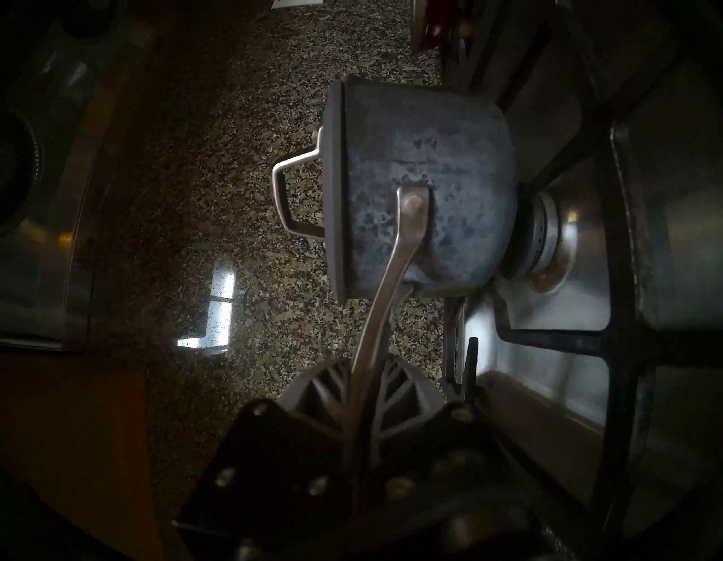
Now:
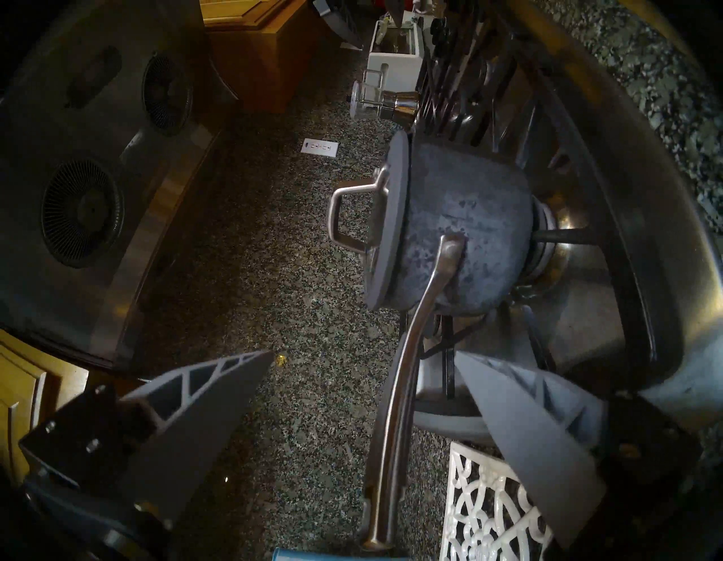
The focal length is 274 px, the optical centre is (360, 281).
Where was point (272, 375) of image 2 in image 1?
[249, 340]
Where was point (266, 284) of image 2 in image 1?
[228, 202]
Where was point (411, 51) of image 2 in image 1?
out of view
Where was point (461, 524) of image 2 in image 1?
out of view
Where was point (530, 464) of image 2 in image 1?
on the gripper
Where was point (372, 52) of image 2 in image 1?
out of view
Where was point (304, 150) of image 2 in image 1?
[276, 5]
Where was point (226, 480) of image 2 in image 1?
hidden
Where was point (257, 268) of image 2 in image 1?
[215, 180]
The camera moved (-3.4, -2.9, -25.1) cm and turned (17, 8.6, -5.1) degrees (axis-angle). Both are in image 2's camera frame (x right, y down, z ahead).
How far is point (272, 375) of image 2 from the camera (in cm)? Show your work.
Same point in image 1: (249, 340)
Lens distortion: small
With the camera's turn undone = (249, 340) rotated by (-17, -8.6, 5.1) degrees = (170, 428)
Parallax in x = 170 − 272 = -102 px
Pixels from centre = 170 − 360 = -190 px
Depth = (focal length × move right − pixels from centre × move ahead) ÷ parallax = (274 × (-3.4) − (-190) × (-25.1)) ÷ (-102) = (-931.6 − 4769) ÷ (-102) = -5700.6 ÷ (-102) = 55.9 cm
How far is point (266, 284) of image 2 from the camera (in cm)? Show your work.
Same point in image 1: (228, 202)
Lens distortion: small
With the camera's turn undone = (228, 202) rotated by (-17, -8.6, 5.1) degrees = (185, 269)
Parallax in x = 185 − 266 = -81 px
Pixels from centre = 185 − 360 = -175 px
Depth = (focal length × move right − pixels from centre × move ahead) ÷ parallax = (274 × (-3.4) − (-175) × (-25.1)) ÷ (-81) = (-931.6 − 4392.5) ÷ (-81) = -5324.1 ÷ (-81) = 65.7 cm
